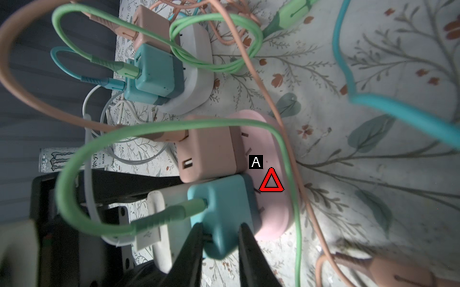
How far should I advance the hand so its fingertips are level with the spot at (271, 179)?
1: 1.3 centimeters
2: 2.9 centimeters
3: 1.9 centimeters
2
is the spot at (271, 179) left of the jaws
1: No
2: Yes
1
